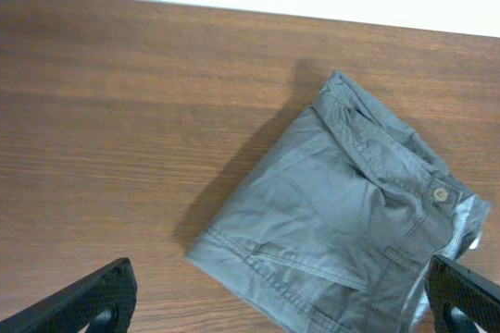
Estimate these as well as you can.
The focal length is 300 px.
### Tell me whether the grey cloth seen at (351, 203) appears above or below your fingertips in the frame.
Above.

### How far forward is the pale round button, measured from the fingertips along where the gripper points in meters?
0.232 m.

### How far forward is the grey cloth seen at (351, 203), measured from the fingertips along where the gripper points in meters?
0.230 m.

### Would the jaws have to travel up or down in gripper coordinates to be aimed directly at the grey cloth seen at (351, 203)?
Down.

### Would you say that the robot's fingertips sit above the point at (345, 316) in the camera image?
Yes.

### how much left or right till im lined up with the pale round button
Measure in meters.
Right by 0.185 m.

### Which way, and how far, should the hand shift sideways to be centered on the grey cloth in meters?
Right by 0.081 m.

